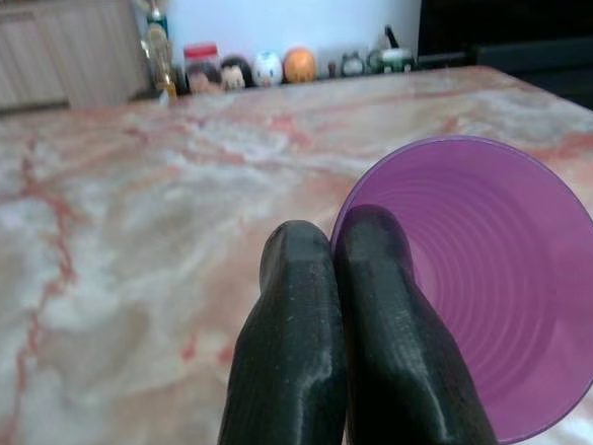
the spot at pixel (x=51, y=230) depth value: 38.1 cm.
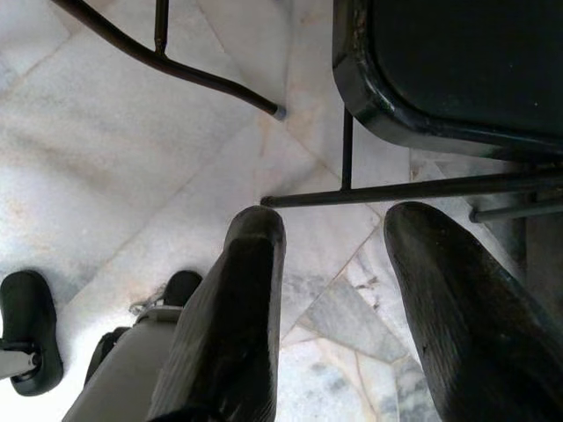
the spot at pixel (x=21, y=214) depth value: 57.9 cm.
